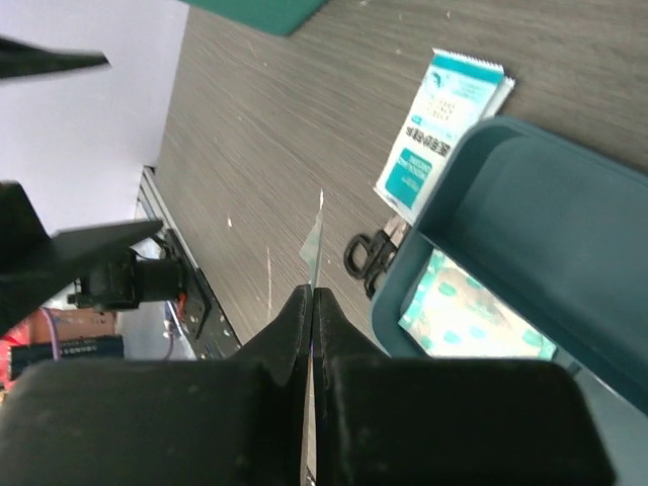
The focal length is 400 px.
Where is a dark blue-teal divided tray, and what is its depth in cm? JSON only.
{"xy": [541, 217], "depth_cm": 20.8}
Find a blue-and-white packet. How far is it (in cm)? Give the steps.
Pixel: (464, 90)
Edges: (407, 221), (477, 59)
Apparent span = √((477 - 407)² + (221 - 59)²) = 176 px
True span ≈ 10.3 cm
Depth = focal length × true span / apparent span = 400 × 10.3 / 176 = 23.4 cm
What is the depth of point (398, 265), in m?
0.251
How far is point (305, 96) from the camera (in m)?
0.376
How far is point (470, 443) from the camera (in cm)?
3.0
